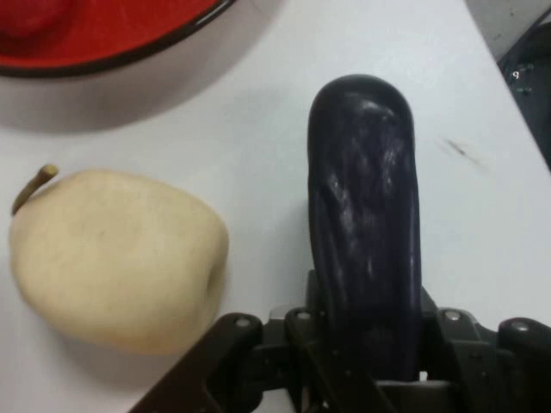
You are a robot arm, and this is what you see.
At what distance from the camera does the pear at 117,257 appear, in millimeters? Estimated at 183 millimeters.
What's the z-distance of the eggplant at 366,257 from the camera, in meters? 0.145 meters.
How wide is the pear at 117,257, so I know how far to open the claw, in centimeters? 8.8 centimeters or so.
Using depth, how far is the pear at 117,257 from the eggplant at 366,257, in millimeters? ~89 millimeters
